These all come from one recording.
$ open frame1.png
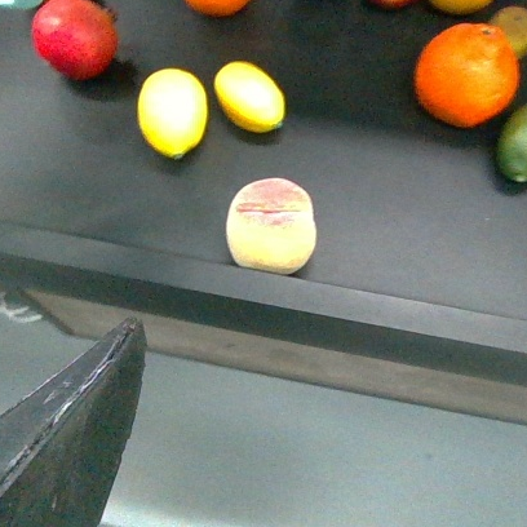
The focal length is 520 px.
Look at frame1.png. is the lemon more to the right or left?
left
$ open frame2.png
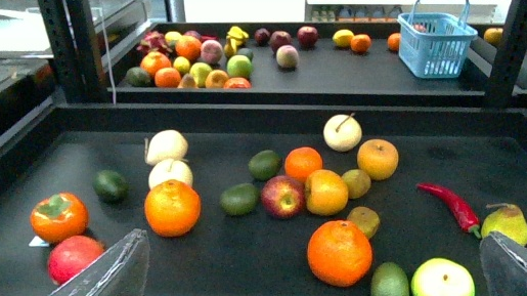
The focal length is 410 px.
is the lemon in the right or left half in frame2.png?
right
